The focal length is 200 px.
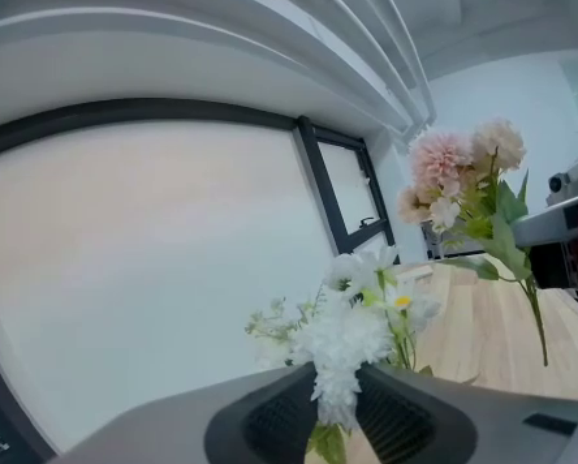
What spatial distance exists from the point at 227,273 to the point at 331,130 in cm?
130.2

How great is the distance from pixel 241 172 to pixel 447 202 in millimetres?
944

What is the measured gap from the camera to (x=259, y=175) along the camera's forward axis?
3.387 feet

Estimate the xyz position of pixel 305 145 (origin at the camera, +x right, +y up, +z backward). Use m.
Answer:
(0.089, 0.559, -1.246)

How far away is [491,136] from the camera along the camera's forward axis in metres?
0.097

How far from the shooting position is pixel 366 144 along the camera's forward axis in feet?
6.076

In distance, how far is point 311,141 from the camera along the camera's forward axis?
1.249 metres

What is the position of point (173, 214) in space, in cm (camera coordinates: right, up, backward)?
(-43.2, 7.4, -72.3)

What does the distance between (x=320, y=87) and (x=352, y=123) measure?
2.003 ft

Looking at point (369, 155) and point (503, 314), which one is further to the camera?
point (369, 155)

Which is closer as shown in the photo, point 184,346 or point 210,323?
point 184,346

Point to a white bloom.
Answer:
(340, 356)

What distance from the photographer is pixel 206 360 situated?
64.2cm

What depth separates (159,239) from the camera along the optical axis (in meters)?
0.671

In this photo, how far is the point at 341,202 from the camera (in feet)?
4.779

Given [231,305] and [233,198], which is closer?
[231,305]

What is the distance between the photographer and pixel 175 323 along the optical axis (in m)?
0.621

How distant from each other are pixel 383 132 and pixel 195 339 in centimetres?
213.1
